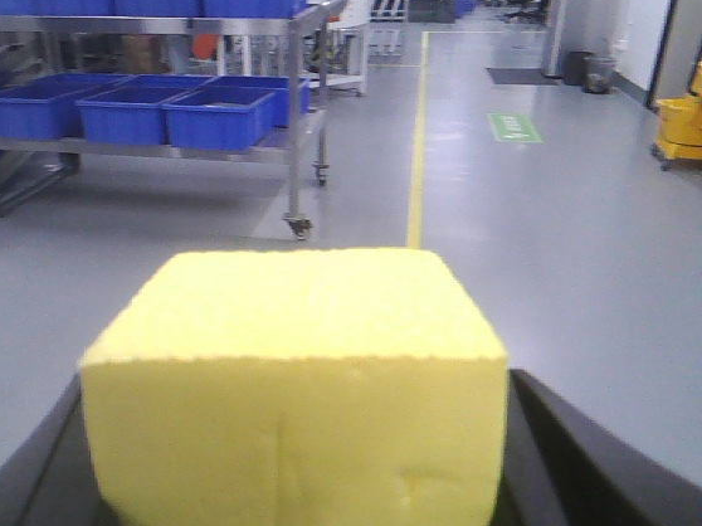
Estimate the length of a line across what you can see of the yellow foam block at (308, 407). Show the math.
Real span ≈ 5.4 cm
Opposite edges: (83, 407), (506, 407)
Span in the image = 506 - 83 = 423 px
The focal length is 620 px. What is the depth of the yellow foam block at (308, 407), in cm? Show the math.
Depth = focal length * real span / span in the image = 620 * 5.4 / 423 = 7.9 cm
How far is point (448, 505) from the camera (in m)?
0.083
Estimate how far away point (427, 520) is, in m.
0.083
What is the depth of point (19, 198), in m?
2.943
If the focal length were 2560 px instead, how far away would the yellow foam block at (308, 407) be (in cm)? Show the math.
Depth = focal length * real span / span in the image = 2560 * 5.4 / 423 = 32.7 cm
